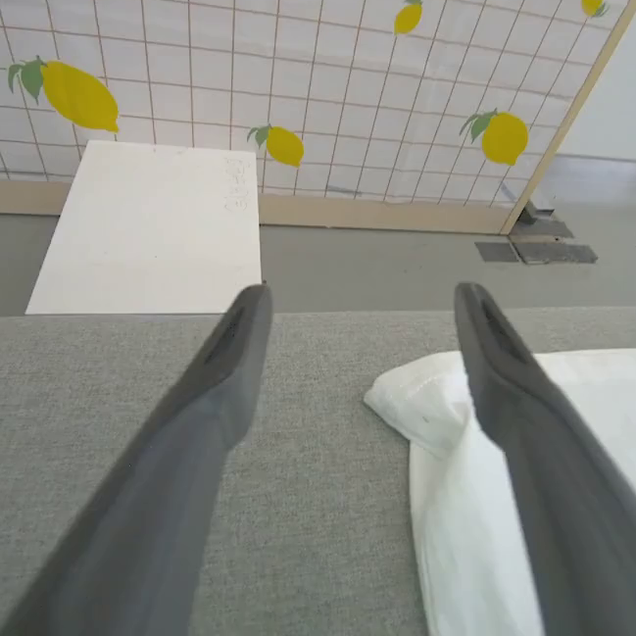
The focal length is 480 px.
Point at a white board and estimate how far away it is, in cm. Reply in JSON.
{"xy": [149, 230], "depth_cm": 55.0}
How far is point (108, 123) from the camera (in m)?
0.623
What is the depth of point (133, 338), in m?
0.222
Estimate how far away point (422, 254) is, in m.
0.822
